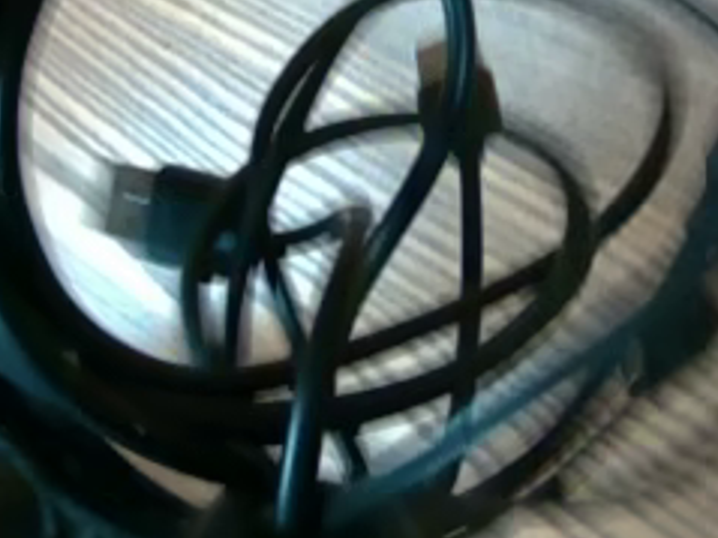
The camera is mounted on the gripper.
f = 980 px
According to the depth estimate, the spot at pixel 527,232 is 33.6 centimetres from the camera.
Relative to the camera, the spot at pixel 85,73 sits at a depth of 42.7 centimetres.
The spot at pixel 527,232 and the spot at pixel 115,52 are 20.0 centimetres apart.
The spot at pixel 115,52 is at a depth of 41.6 centimetres.
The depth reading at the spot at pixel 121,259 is 43.7 centimetres.
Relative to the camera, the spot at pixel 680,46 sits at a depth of 29.8 centimetres.
